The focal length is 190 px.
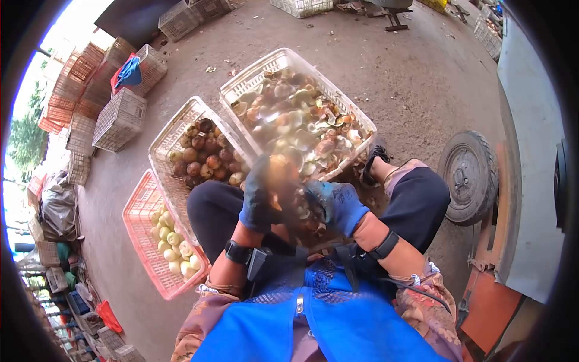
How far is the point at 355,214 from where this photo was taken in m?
0.311

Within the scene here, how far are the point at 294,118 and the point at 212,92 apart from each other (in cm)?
63.3

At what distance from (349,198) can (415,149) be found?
642 millimetres

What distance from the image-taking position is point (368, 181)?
690 mm

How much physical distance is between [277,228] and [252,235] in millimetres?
310

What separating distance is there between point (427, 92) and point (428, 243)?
0.852 metres

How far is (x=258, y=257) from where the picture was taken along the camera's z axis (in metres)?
0.310

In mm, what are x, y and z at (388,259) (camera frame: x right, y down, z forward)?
(187, 136, 282)

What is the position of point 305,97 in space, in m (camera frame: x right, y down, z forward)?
(0.066, -0.310, 0.604)

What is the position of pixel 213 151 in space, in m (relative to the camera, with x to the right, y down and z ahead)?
(-0.318, -0.146, 0.761)

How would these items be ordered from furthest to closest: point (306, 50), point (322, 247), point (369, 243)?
point (306, 50) → point (322, 247) → point (369, 243)

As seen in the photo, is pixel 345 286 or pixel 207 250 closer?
pixel 345 286

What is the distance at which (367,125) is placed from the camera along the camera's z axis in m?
0.510

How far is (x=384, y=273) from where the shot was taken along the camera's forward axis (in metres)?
0.296

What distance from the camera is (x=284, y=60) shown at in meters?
0.662

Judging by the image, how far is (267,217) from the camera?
355mm

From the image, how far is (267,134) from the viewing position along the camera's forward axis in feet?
2.013

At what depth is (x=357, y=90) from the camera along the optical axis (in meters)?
0.779

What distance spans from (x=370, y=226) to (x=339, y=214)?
64 mm

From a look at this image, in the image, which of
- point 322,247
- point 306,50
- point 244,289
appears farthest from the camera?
point 306,50

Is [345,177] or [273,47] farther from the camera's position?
[273,47]

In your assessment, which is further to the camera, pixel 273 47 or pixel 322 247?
pixel 273 47

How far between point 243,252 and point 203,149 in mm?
581
